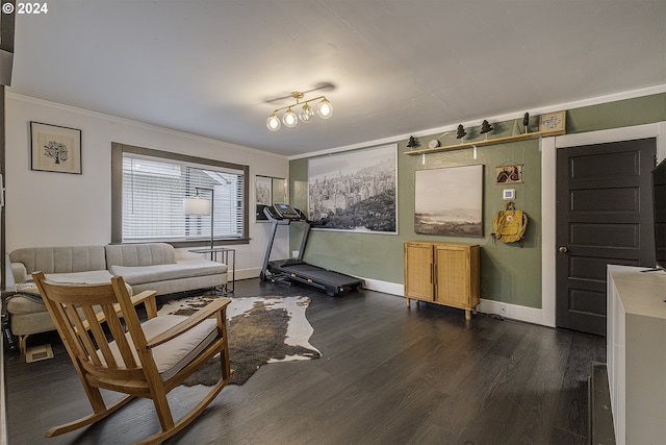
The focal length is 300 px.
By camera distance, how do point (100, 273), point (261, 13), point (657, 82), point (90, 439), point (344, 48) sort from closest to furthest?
point (90, 439), point (261, 13), point (344, 48), point (657, 82), point (100, 273)

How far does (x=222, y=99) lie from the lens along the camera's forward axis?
3.35 metres

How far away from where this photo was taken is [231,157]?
5.49 metres

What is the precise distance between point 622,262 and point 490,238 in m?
1.25

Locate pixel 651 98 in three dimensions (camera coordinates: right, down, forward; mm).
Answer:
(3120, -1212, 2922)

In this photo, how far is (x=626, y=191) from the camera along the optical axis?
298cm

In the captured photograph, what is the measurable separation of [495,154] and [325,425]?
362 cm

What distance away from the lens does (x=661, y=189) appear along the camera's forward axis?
1.66 metres

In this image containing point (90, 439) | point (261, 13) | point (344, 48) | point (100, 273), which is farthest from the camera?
point (100, 273)

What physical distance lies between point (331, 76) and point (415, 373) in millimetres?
2669

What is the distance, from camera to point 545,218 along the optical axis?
135 inches

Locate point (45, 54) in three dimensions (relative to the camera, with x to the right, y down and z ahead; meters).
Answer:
(-2.38, -1.38, 2.47)

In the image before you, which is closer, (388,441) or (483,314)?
(388,441)

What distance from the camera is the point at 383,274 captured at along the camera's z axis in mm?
4977

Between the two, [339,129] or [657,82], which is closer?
[657,82]

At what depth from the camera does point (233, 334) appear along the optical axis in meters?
3.05

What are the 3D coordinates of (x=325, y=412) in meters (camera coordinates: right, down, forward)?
(-0.05, 1.19, 1.88)

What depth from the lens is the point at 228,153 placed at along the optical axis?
17.9 ft

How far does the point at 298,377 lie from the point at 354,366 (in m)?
0.48

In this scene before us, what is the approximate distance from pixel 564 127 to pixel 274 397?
393 cm

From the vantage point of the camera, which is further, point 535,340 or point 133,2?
point 535,340

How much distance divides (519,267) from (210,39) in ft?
13.1

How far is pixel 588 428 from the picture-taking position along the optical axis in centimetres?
173
